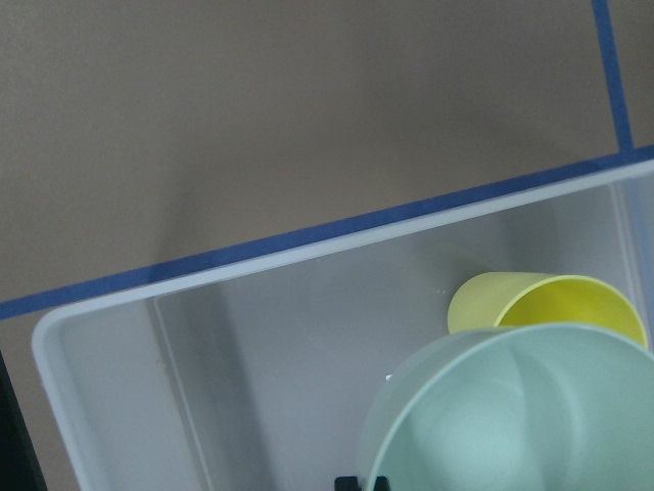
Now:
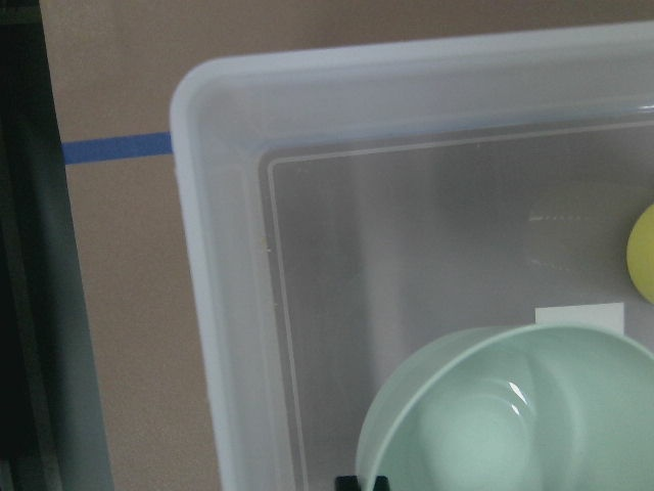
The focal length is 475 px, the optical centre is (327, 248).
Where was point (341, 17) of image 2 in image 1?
[194, 176]
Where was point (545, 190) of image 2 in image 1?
[378, 283]
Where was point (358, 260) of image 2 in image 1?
[238, 360]
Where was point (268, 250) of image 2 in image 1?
[164, 364]
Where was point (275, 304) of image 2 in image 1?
[177, 405]
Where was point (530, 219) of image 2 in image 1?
[370, 307]
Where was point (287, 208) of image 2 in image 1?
[175, 329]
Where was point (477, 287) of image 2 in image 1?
[337, 366]
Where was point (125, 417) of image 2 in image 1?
out of view
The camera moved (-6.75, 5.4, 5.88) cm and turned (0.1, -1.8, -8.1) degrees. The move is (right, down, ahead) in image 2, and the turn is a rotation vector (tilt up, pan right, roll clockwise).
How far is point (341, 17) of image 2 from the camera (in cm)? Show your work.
Match in image 1: (194, 176)
Lens distortion: small
Corrected for the turn = (194, 176) rotated by (-0.1, 1.8, 8.1) degrees = (221, 161)
Shift in y = 161 - 17 = 144 px
Pixels from centre = 161 - 248 = -87 px
Depth = (focal length · move down - pixels from centre · move ahead) / shift = (475 · 5.4 - (-87) · 5.88) / 144 = (2565 - (-511.56)) / 144 = 3076.56 / 144 = 21.4 cm
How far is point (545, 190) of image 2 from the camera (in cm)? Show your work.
Match in image 1: (378, 283)
Lens distortion: small
Corrected for the turn = (378, 283) rotated by (-0.1, 1.8, 8.1) degrees = (388, 292)
Shift in x = 388 - 545 = -157 px
Pixels from centre = 388 - 327 = 61 px
Depth = (focal length · move right - pixels from centre · move ahead) / shift = (475 · (-6.75) - 61 · 5.88) / (-157) = (-3206.25 - 358.68) / (-157) = -3564.93 / (-157) = 22.7 cm
